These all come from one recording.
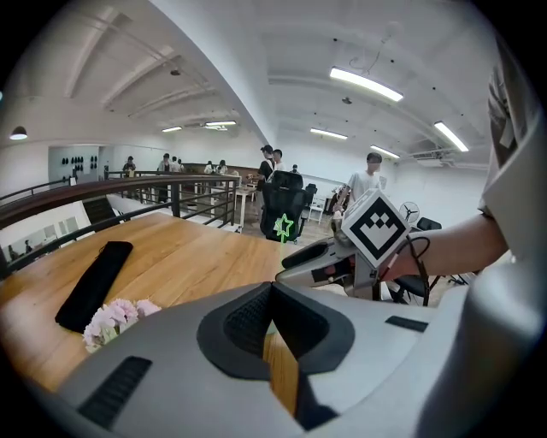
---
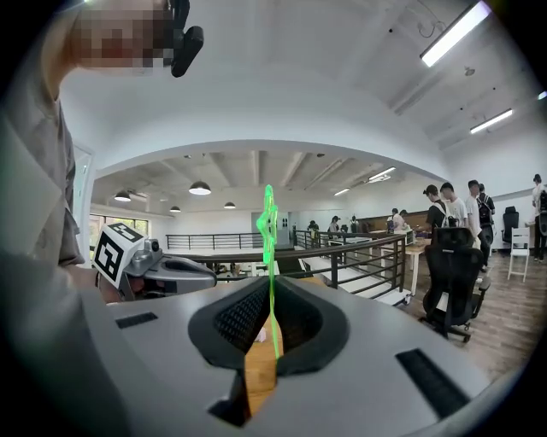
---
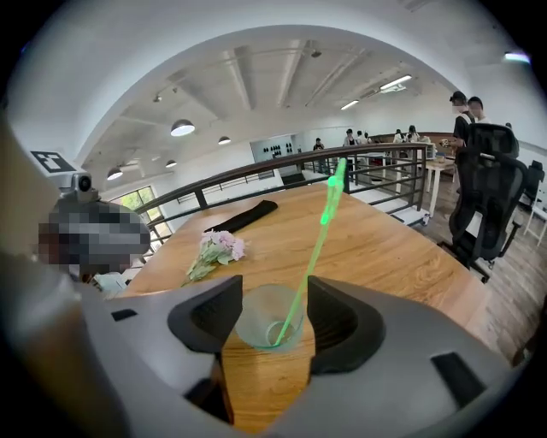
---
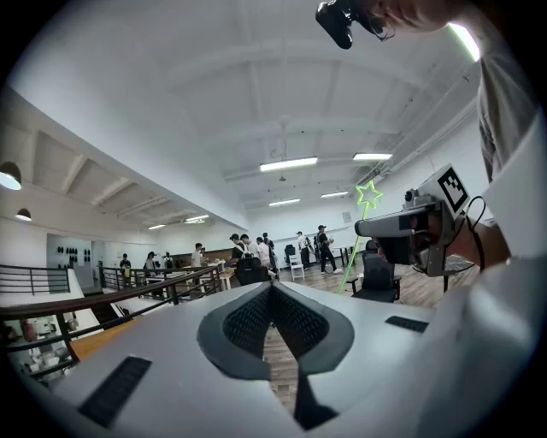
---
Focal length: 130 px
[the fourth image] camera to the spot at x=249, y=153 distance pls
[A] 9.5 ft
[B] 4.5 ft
A
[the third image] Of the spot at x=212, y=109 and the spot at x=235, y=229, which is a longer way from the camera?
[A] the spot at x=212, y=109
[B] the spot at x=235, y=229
A
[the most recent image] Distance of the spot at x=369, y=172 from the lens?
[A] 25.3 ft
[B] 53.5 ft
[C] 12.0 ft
C
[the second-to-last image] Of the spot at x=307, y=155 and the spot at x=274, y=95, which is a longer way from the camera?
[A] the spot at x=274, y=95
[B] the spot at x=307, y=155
A
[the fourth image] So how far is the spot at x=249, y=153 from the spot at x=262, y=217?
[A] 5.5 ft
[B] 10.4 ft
B
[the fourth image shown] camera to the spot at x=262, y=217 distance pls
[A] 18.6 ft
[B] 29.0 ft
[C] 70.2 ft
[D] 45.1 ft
A
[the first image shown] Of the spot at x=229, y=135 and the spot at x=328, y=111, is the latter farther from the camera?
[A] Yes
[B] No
B
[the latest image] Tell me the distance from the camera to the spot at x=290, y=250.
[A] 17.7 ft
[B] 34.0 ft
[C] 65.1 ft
A
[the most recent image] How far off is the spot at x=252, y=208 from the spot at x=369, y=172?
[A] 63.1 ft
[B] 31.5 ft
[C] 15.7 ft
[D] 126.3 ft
C
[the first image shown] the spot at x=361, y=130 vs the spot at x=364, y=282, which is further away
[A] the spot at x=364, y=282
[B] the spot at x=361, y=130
B
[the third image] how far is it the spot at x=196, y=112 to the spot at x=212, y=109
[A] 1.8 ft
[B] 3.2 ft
A
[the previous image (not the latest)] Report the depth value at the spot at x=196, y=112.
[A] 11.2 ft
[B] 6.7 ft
A
